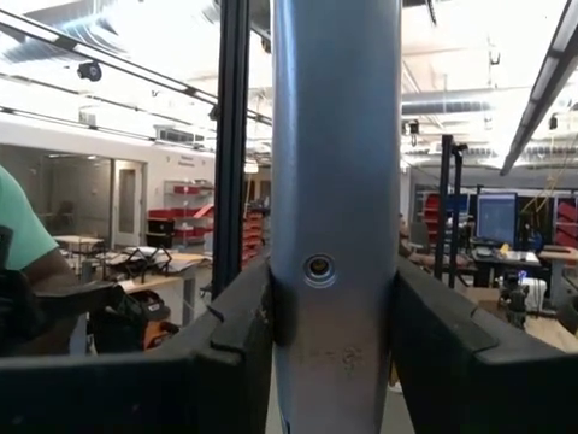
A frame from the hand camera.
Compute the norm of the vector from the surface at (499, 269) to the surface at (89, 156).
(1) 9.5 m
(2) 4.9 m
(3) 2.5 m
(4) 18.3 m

(2) 4.9 m

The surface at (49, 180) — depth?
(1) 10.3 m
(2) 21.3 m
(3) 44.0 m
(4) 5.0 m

(4) 5.0 m

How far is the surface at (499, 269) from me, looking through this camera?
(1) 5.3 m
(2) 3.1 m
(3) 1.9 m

(2) 3.1 m

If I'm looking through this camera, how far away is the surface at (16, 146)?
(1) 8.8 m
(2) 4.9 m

(2) 4.9 m

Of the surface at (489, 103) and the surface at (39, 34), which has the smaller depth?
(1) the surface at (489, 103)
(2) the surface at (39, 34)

(2) the surface at (39, 34)

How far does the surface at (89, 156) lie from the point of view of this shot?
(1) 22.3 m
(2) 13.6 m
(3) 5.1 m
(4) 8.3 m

(3) 5.1 m

